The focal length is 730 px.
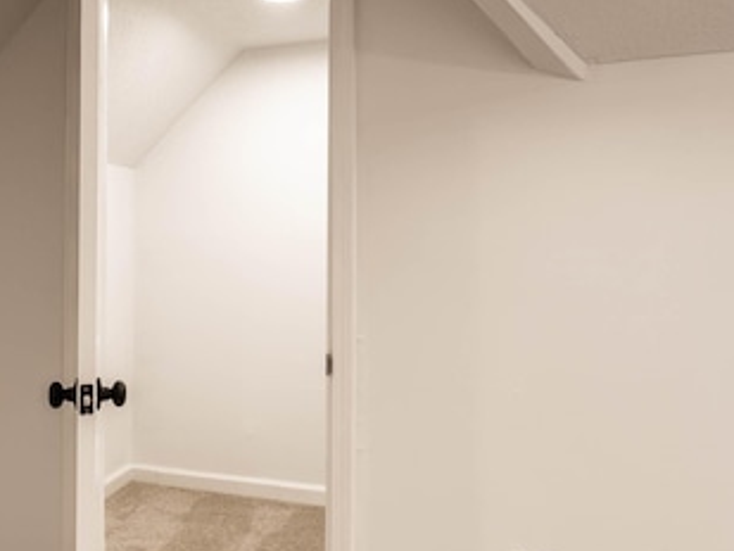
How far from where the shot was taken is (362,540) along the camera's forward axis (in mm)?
1896

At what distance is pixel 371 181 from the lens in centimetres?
188

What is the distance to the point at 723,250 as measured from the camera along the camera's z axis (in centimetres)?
177

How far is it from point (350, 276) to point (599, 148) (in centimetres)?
64

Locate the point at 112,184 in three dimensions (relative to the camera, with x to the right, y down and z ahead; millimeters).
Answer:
(-1207, -436, 3304)

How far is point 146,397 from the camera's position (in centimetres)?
358

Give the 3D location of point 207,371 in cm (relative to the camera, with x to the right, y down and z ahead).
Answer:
(-79, 47, 352)

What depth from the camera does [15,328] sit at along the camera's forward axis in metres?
2.03

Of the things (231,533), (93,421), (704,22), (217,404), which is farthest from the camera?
(217,404)

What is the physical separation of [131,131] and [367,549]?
2.13 metres

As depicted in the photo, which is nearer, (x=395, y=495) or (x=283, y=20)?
(x=395, y=495)

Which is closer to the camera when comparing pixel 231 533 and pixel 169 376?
pixel 231 533

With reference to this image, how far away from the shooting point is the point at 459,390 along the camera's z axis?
1.85 m

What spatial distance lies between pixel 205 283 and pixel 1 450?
1.57 meters

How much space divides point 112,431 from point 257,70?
6.18 feet

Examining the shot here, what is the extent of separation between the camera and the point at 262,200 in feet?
11.3

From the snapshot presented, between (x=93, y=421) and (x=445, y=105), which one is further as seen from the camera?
(x=445, y=105)

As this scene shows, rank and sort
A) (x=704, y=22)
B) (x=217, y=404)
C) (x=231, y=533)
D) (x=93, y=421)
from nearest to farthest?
(x=93, y=421) < (x=704, y=22) < (x=231, y=533) < (x=217, y=404)

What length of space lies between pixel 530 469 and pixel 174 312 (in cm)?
219

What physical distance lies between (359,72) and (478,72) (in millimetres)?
285

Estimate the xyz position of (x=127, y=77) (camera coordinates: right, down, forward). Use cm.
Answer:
(-94, -78, 273)

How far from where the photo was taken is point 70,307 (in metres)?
1.98

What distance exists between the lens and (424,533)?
6.14 feet
